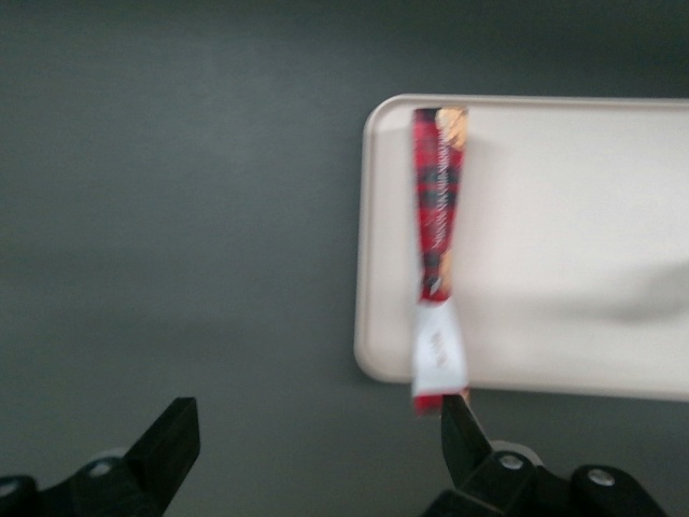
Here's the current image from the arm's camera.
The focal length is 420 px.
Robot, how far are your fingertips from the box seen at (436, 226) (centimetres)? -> 17.9 centimetres
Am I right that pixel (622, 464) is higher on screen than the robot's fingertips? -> No
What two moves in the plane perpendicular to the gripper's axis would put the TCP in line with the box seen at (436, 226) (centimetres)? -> Right by 7.8 centimetres; up by 5.5 centimetres
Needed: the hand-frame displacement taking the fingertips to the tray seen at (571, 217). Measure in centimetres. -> Right by 22.0 centimetres; up by 5.8 centimetres; forward by 23.3 centimetres
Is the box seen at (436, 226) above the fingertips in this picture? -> Yes
